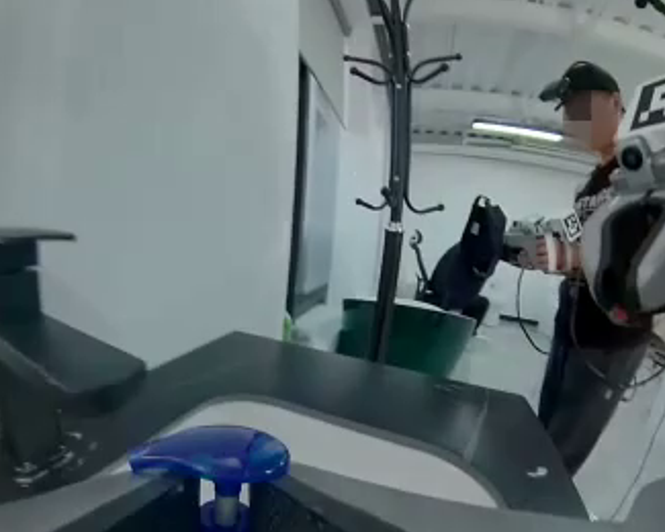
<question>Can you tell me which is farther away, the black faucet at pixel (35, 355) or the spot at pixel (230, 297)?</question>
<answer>the spot at pixel (230, 297)</answer>
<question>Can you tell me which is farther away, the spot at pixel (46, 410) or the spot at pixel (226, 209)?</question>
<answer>the spot at pixel (226, 209)</answer>
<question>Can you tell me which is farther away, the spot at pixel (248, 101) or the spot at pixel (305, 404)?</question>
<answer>the spot at pixel (248, 101)</answer>
